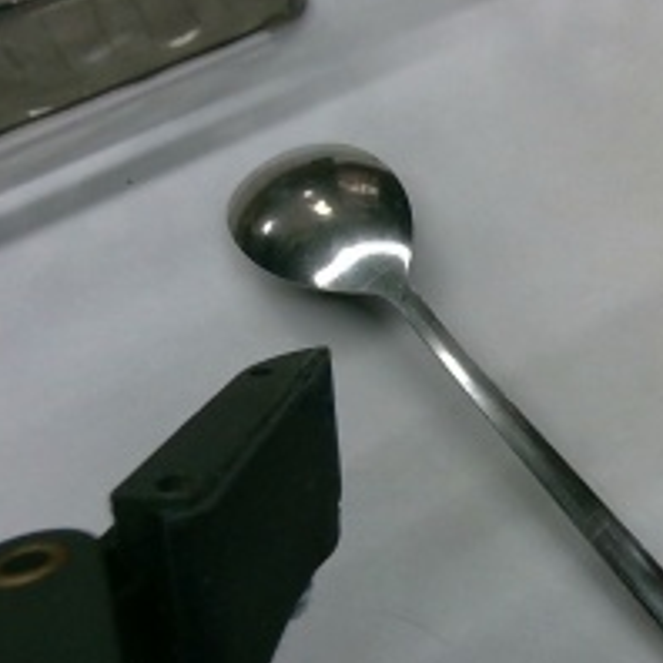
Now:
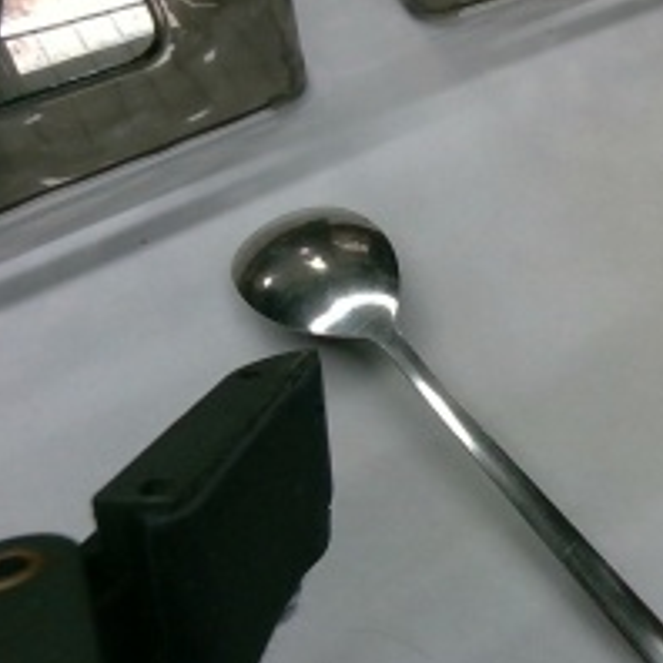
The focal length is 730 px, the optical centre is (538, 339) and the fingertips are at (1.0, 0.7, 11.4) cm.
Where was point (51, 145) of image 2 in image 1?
[24, 71]
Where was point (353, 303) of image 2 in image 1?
[361, 253]
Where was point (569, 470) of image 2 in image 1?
[599, 440]
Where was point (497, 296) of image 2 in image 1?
[520, 246]
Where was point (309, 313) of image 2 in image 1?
[312, 264]
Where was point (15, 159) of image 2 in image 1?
out of view
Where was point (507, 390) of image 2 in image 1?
[531, 351]
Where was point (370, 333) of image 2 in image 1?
[380, 288]
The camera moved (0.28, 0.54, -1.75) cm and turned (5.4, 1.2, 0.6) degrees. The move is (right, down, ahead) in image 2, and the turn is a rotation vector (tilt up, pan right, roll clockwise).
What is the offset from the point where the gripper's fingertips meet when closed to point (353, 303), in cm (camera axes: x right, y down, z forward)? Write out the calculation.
In image 1: (361, 253)
Lens distortion: small
With the camera's turn undone = (361, 253) rotated by (-5.4, -1.2, -0.6) degrees = (345, 324)
Parallax in y = 324 − 303 = 21 px
Pixels from centre = 324 − 339 = -15 px
Depth = (focal length × move down − pixels from centre × move ahead) / parallax = (730 × 0.54 − (-15) × (-1.75)) / 21 = (394.2 − 26.25) / 21 = 367.95 / 21 = 17.5 cm
Right of the camera = (x − centre x) × depth / focal length = (353 − 538) × 17.5 / 730 = -4.4 cm
Down from the camera = (y − centre y) × depth / focal length = (303 − 339) × 17.5 / 730 = -0.9 cm
From the fingertips = (right, down, depth) − fingertips = (-4.4, -0.9, 17.5) − (1.0, 0.7, 11.4) = (-5.4, -1.6, 6.1) cm
Between the fingers? no
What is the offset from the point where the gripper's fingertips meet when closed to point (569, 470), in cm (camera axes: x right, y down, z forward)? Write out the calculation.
In image 1: (599, 440)
Lens distortion: small
With the camera's turn undone = (599, 440) rotated by (-5.4, -1.2, -0.6) degrees = (586, 510)
Parallax in y = 510 − 470 = 40 px
Pixels from centre = 510 − 339 = 171 px
Depth = (focal length × move down − pixels from centre × move ahead) / parallax = (730 × 0.54 − 171 × (-1.75)) / 40 = (394.2 − (-299.25)) / 40 = 693.45 / 40 = 17.3 cm
Right of the camera = (x − centre x) × depth / focal length = (569 − 538) × 17.3 / 730 = 0.7 cm
Down from the camera = (y − centre y) × depth / focal length = (470 − 339) × 17.3 / 730 = 3.1 cm
From the fingertips = (right, down, depth) − fingertips = (0.7, 3.1, 17.3) − (1.0, 0.7, 11.4) = (-0.3, 2.4, 5.9) cm
Between the fingers? no
